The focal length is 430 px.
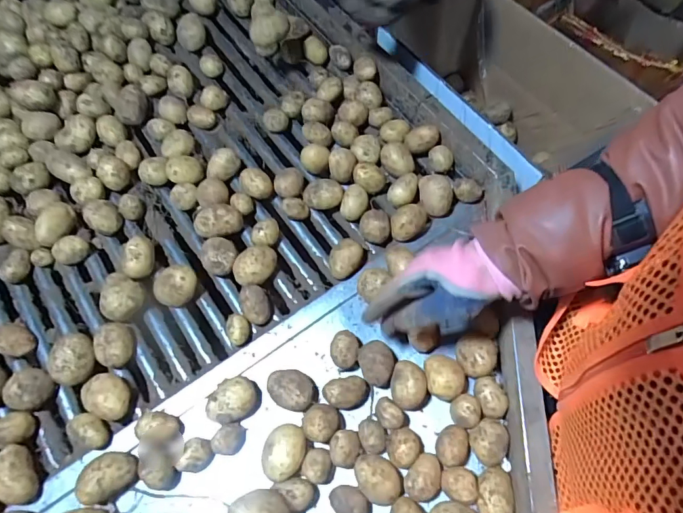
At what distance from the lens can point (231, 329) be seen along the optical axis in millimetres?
512

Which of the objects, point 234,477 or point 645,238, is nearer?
point 645,238

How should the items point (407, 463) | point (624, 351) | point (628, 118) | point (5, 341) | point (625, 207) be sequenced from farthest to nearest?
point (628, 118) > point (5, 341) > point (407, 463) > point (625, 207) > point (624, 351)

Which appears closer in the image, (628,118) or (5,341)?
(5,341)

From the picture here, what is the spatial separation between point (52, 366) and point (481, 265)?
469mm

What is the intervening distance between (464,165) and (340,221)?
0.190 meters

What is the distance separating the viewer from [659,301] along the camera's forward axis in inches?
9.14

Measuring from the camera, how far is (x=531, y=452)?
432 millimetres

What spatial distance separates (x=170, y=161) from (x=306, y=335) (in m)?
0.307

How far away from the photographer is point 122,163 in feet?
1.947

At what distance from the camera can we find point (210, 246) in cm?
54.0

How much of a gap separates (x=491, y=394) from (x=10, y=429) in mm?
509

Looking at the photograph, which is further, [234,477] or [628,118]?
[628,118]

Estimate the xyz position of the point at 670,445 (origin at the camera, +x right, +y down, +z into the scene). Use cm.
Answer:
(16.3, 9.3, 21.3)

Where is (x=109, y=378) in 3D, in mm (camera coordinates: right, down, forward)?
(-255, 134, 481)

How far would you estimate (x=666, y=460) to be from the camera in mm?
216

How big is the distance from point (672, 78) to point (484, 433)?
84.1 cm

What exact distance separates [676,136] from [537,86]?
24.30 inches

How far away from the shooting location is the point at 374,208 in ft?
1.855

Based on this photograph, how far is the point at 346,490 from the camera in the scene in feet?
1.453

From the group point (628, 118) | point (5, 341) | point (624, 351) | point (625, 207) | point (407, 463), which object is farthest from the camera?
point (628, 118)

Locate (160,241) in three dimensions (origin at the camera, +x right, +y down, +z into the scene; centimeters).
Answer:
(-24.5, -2.0, 59.0)

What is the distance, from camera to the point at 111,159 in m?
0.585
